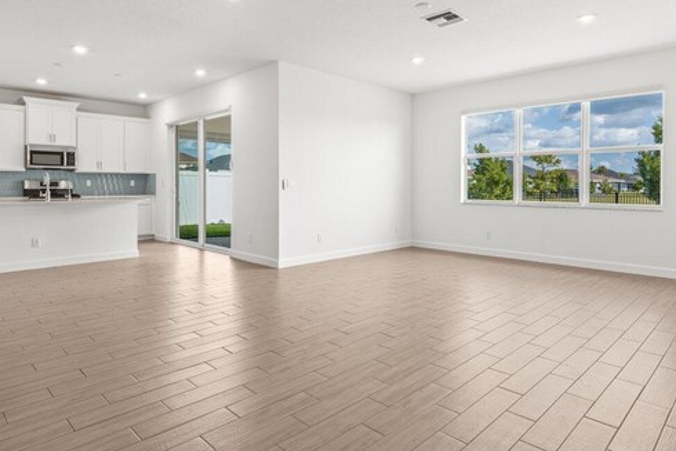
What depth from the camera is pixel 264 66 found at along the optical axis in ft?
20.2

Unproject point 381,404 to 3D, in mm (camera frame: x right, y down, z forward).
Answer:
(227, 924, 2360)

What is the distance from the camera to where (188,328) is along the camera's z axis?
141 inches

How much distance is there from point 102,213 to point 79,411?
4989mm

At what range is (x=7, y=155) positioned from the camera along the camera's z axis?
24.8ft

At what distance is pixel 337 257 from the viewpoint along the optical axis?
6870 millimetres

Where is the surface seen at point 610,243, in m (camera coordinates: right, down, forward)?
(3.60, 0.23, 5.85)

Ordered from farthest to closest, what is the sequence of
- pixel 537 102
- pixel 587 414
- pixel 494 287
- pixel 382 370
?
pixel 537 102 > pixel 494 287 > pixel 382 370 > pixel 587 414

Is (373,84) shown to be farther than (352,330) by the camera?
Yes

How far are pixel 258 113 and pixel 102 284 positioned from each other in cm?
298

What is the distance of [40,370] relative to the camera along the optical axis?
9.23 ft

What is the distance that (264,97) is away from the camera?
6201 mm

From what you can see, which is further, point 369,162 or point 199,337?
point 369,162

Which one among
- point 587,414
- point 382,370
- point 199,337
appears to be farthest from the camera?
point 199,337

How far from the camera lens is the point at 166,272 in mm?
5854

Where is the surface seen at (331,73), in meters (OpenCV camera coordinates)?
(-0.09, -2.30, 6.61)

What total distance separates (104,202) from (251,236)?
2189mm

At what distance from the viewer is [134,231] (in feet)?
23.0

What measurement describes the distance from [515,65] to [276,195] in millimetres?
3756

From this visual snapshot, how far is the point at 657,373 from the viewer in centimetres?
272

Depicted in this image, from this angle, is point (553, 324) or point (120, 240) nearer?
point (553, 324)

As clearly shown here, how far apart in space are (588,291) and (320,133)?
4014mm

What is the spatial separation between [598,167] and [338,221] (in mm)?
3747
